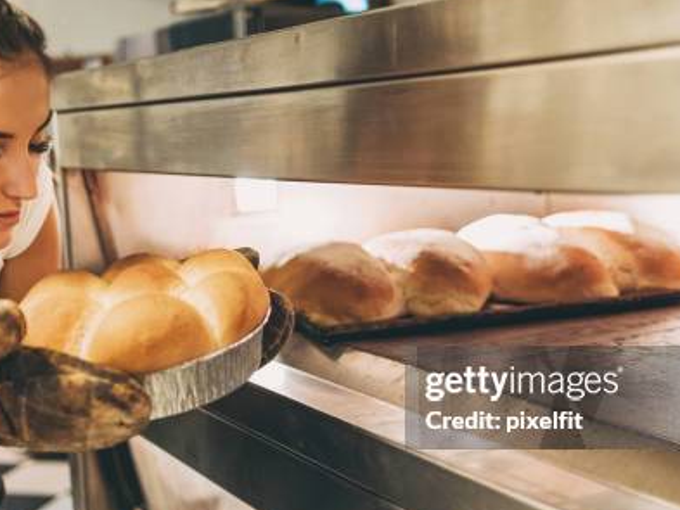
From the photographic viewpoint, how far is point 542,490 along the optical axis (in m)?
0.71

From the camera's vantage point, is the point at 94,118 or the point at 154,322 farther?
the point at 94,118

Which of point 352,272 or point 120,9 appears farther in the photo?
point 120,9

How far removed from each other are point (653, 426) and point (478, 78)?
0.35 metres

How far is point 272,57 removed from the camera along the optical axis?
33.6 inches

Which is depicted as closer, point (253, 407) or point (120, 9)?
point (253, 407)

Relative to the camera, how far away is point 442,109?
0.66 m

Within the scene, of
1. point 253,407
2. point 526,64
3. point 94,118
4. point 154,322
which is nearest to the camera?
point 526,64

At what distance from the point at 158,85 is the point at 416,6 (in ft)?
1.59

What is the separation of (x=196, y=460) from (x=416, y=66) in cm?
71

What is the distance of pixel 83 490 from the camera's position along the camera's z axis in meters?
1.49

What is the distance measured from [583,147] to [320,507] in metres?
0.52

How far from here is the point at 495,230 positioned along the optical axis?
1434 millimetres

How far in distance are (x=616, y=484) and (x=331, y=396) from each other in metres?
0.36

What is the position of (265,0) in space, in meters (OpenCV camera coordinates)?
(-0.21, -0.72, 2.55)

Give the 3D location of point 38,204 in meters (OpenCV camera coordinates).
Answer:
(-0.48, -0.08, 1.42)

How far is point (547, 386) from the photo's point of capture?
3.01 feet

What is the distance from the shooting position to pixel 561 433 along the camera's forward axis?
2.72 ft

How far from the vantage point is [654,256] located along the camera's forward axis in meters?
1.30

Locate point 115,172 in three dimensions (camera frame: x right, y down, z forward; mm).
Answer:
(-346, -128, 1366)

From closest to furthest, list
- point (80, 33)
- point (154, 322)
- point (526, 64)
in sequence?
point (526, 64) < point (154, 322) < point (80, 33)

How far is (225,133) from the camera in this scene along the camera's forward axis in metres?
0.95

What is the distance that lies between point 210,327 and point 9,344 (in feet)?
0.74
